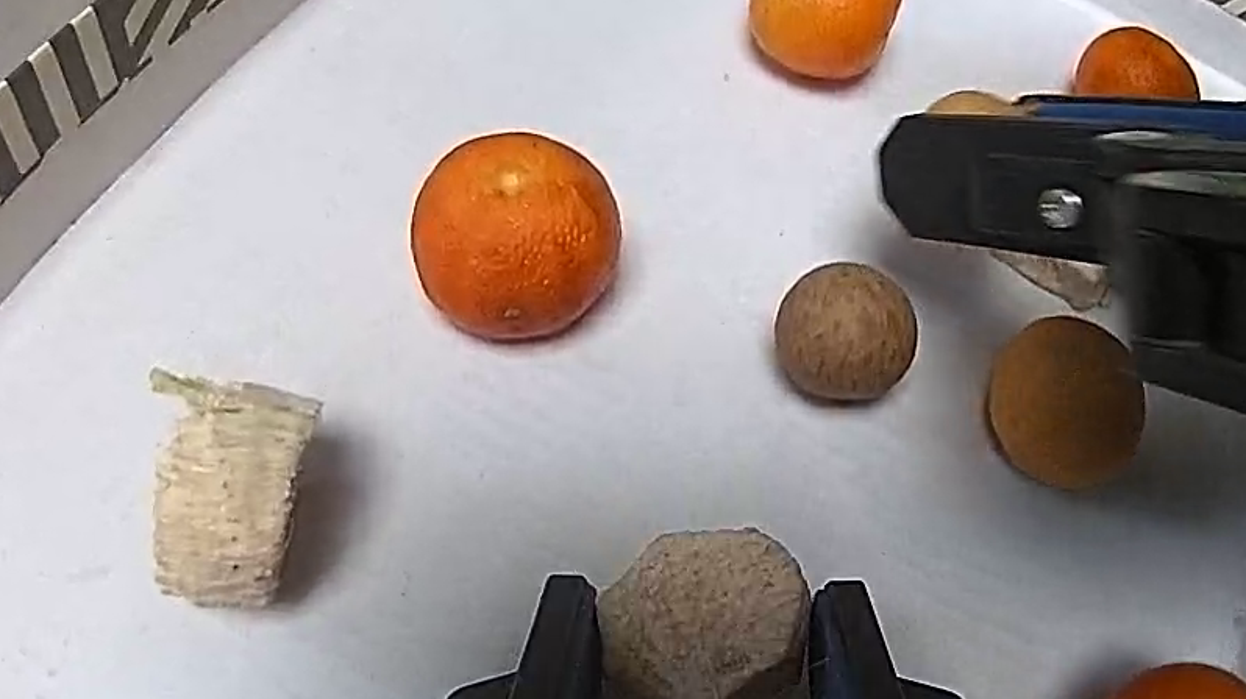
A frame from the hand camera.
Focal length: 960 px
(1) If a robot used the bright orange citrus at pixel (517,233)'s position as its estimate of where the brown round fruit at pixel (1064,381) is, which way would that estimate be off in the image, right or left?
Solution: Left.
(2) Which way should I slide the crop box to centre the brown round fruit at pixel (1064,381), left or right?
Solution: Right.
